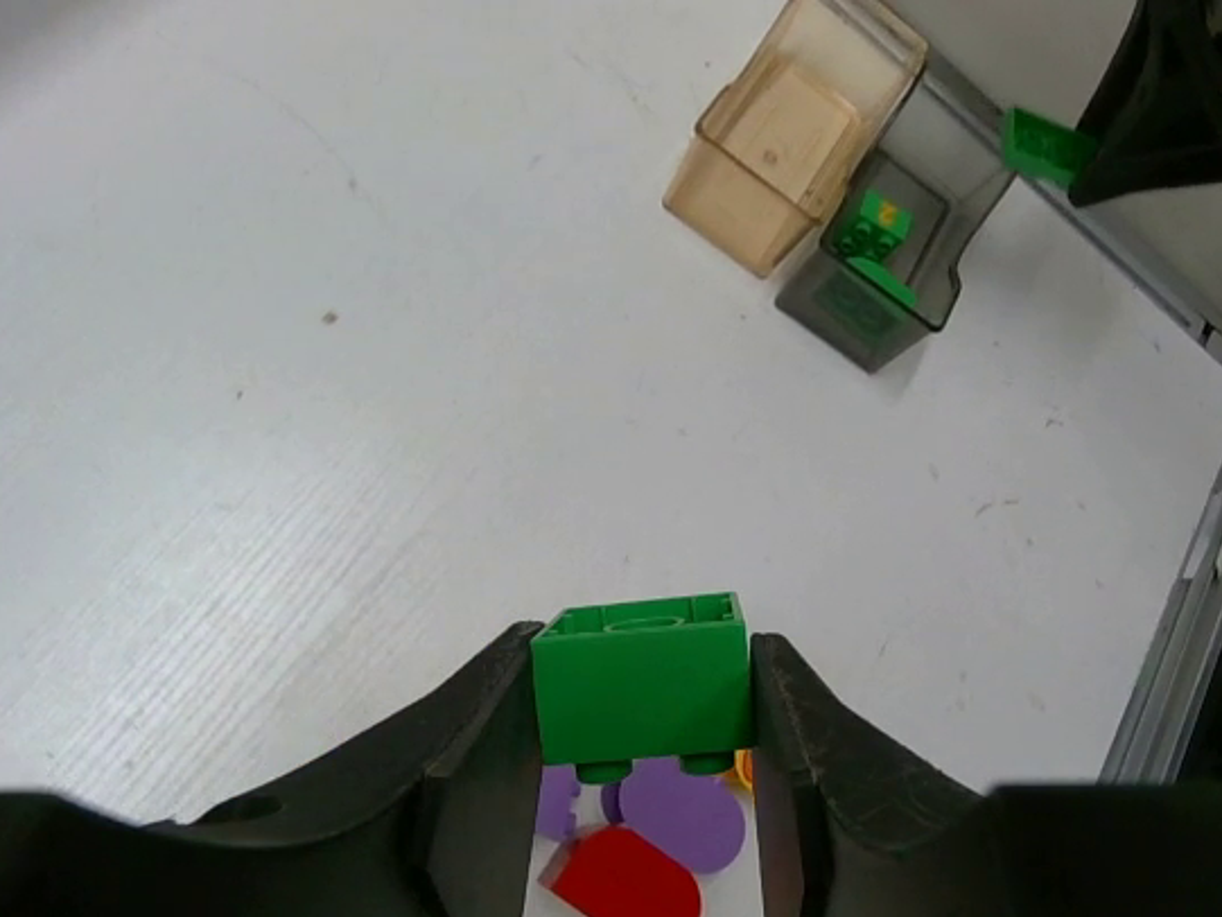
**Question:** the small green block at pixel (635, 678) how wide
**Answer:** 3.1 cm

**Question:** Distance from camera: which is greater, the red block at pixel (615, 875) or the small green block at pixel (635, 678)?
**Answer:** the red block

